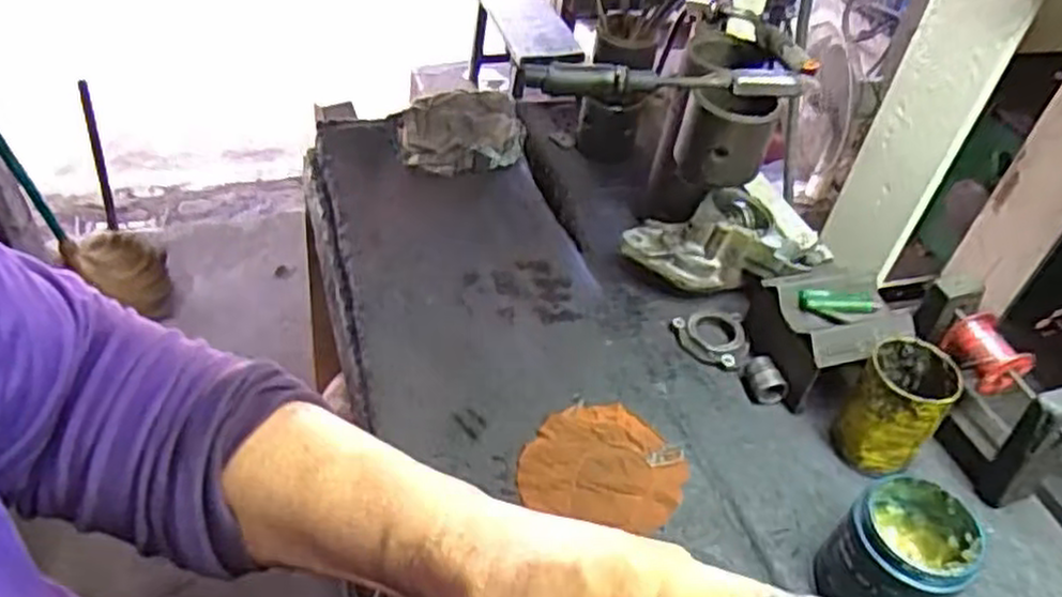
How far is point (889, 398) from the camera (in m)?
0.677
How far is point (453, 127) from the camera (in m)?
1.043
